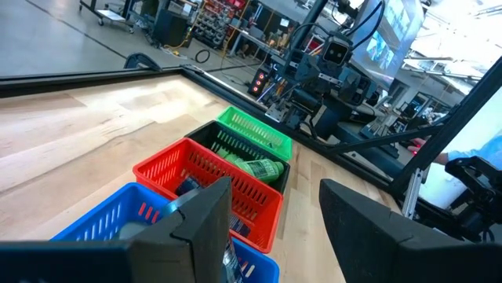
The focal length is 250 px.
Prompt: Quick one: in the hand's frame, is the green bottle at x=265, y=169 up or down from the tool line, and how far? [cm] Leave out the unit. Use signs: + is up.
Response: -10.4

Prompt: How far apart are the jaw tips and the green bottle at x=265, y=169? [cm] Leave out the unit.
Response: 25.7

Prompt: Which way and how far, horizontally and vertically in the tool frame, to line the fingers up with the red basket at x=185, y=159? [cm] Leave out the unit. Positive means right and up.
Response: -10.2, -8.1

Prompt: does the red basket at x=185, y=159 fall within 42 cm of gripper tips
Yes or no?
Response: yes

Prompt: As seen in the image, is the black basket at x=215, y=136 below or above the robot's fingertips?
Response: above

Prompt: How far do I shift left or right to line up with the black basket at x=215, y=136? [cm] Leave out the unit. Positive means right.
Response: -7.6

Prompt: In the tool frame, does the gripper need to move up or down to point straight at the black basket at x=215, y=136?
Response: down

